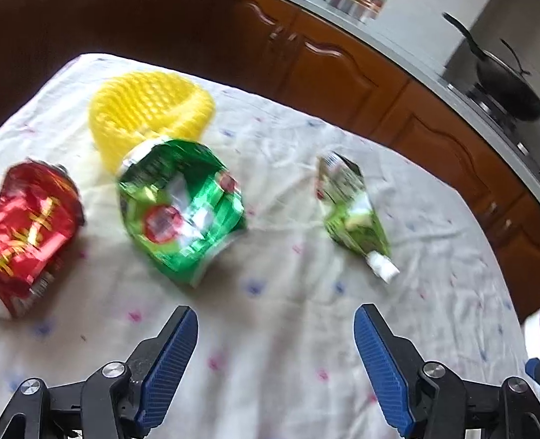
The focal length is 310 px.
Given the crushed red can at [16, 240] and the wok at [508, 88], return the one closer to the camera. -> The crushed red can sits closer.
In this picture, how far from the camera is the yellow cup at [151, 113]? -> That's 22.8 centimetres.
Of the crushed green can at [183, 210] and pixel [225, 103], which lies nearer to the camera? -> The crushed green can at [183, 210] is in front.
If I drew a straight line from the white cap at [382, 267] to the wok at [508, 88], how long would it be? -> Somewhere around 93.1 centimetres.
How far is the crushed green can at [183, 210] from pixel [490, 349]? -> Roughly 35.2 centimetres.
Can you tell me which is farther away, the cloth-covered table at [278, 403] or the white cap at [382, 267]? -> My answer is the white cap.
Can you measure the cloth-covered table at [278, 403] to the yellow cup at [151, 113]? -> 23.1 centimetres
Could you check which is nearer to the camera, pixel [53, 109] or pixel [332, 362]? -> Pixel [332, 362].
